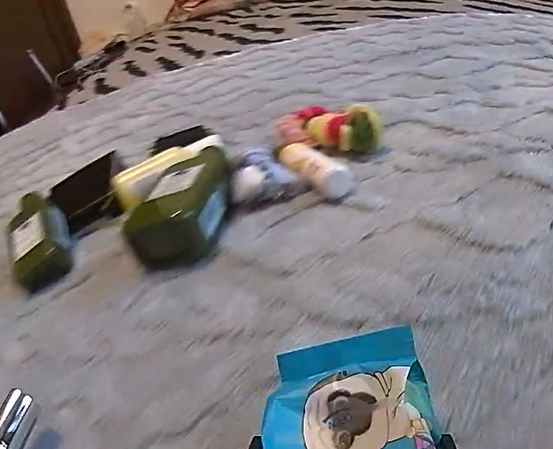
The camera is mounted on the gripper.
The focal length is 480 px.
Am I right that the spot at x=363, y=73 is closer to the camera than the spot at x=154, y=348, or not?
No

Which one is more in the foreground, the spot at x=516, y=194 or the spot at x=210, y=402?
The spot at x=210, y=402

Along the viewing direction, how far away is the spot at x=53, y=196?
Around 14.9 inches

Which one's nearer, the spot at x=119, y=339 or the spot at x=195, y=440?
The spot at x=195, y=440

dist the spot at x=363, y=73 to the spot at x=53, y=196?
Around 11.8 inches

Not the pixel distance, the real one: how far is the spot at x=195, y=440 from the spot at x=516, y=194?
Around 7.3 inches

